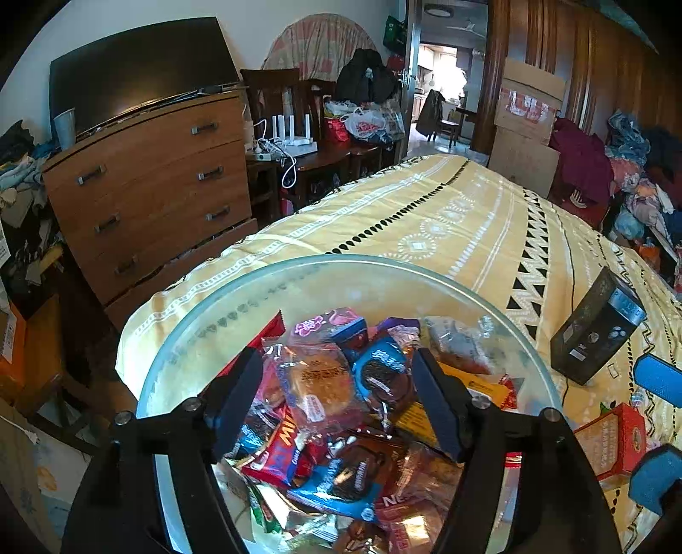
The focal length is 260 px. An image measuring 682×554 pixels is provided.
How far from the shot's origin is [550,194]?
1.13 m

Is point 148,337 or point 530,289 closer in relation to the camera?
point 148,337

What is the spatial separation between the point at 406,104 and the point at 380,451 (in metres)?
2.30

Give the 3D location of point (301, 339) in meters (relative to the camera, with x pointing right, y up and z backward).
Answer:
(-0.037, -0.054, -0.251)

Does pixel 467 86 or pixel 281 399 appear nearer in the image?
pixel 281 399

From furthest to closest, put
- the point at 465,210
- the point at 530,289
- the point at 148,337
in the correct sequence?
the point at 465,210, the point at 530,289, the point at 148,337

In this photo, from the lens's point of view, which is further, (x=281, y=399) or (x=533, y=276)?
(x=533, y=276)

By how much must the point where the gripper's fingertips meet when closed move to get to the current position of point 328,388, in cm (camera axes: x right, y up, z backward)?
(-0.8, -4.4, -5.8)

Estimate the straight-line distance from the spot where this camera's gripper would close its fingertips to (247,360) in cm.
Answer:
4.9

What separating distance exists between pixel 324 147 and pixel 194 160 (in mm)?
891

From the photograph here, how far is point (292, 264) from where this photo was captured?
0.27 meters

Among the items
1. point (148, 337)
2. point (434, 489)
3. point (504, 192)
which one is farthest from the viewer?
point (504, 192)

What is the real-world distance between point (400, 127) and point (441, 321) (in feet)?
6.44

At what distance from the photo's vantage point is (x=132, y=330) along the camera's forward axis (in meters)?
0.31

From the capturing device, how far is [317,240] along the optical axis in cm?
48.7

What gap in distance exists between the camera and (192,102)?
63.3 centimetres

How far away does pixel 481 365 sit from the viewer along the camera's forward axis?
0.23 m

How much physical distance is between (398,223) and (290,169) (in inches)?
30.80

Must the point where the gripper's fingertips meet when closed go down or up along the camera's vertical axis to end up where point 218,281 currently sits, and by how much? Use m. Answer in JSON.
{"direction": "up", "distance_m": 0.039}

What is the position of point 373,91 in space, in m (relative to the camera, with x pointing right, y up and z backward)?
(0.243, 1.387, -1.510)

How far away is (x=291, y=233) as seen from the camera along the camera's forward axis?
1.634 feet

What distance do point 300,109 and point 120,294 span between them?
4.643 feet

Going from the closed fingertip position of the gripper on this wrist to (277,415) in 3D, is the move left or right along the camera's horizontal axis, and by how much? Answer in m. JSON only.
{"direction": "left", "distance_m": 0.046}

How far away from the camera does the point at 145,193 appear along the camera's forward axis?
0.67 metres

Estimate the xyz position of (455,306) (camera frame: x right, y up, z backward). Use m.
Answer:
(0.127, -0.024, -0.268)

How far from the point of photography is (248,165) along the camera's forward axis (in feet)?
3.53

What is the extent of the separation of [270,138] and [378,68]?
1.13 metres
